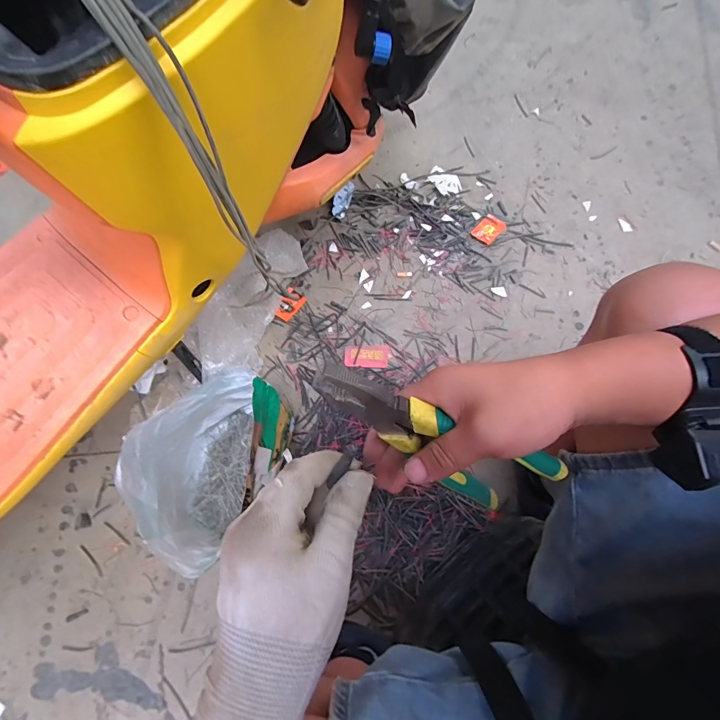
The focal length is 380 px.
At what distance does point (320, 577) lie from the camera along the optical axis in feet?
0.656

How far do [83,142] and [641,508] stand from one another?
54.8cm

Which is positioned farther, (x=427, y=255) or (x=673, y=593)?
(x=427, y=255)

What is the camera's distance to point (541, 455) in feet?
0.913

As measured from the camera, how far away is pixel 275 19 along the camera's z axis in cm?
32.8

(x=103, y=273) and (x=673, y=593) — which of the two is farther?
(x=103, y=273)

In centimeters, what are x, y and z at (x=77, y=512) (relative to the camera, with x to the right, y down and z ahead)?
(-53.5, 28.8, 71.5)

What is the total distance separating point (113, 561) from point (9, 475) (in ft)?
0.916

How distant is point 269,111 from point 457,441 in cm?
41.2

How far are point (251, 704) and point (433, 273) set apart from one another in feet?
2.590

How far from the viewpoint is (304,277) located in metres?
0.845

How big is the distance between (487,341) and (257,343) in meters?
0.488

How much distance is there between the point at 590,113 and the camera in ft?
3.208

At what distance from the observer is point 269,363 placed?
0.791 meters

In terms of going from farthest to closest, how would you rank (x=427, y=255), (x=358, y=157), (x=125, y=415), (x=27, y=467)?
(x=427, y=255), (x=125, y=415), (x=358, y=157), (x=27, y=467)

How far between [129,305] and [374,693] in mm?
551

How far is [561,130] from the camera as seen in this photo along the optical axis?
97.4 cm

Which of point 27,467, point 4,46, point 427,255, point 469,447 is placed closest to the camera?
point 469,447

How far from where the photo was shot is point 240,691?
7.01 inches

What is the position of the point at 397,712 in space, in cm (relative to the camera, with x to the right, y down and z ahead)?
(3.3, 31.6, 33.9)

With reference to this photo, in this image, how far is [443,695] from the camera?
1.195 feet

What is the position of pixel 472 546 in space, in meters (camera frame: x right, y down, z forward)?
(0.190, 0.316, 0.640)
